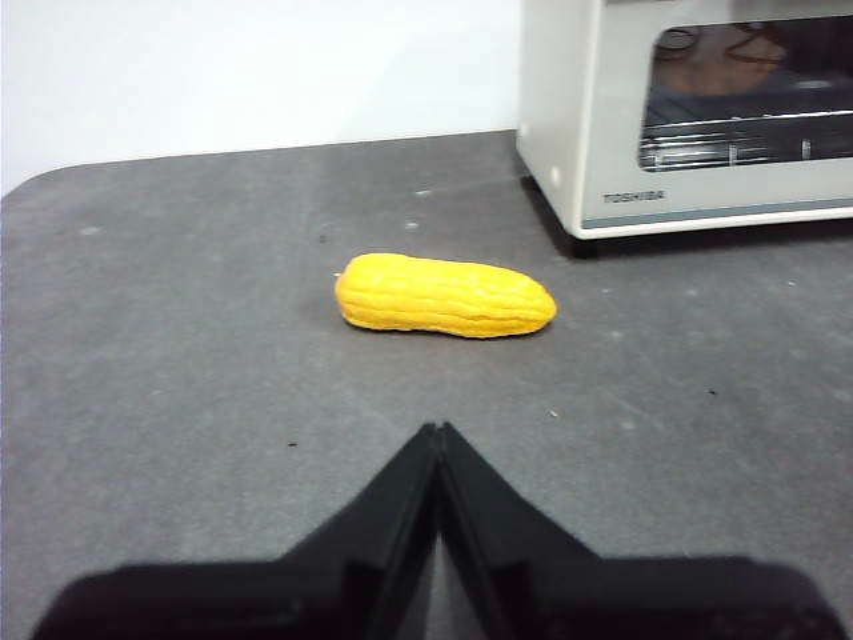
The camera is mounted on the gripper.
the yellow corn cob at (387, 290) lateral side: Left
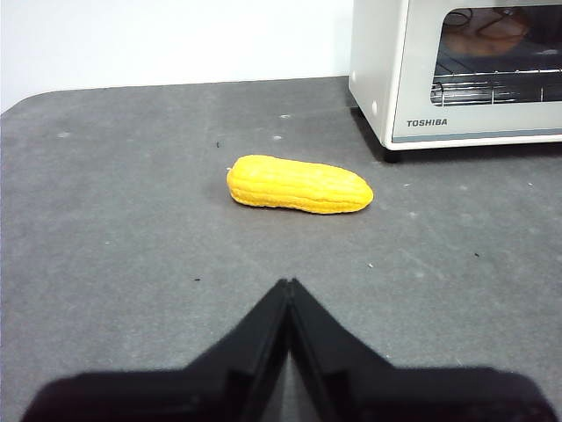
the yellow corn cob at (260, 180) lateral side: Left
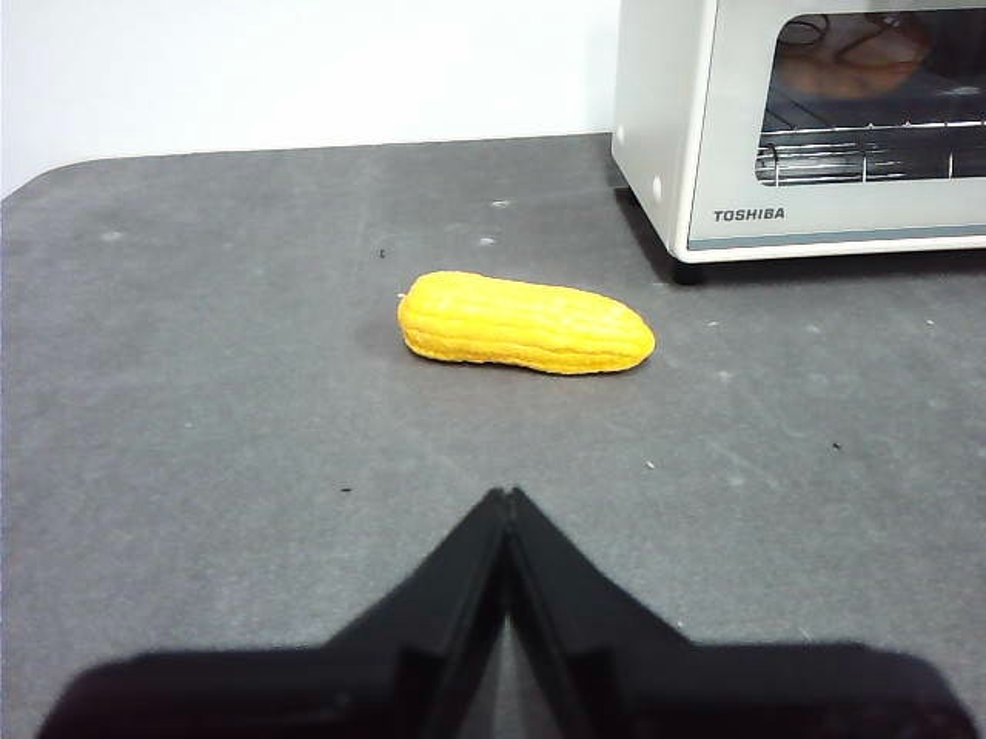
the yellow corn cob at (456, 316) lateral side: Left
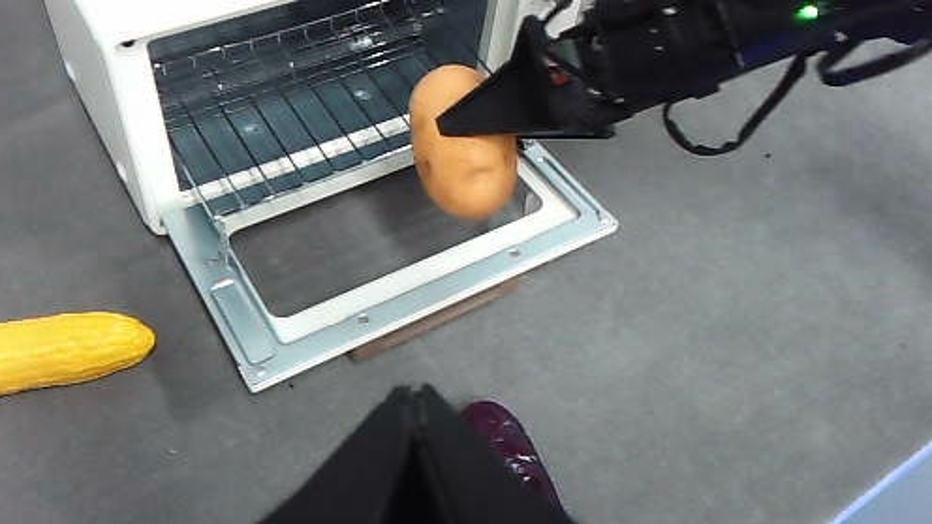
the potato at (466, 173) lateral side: Right
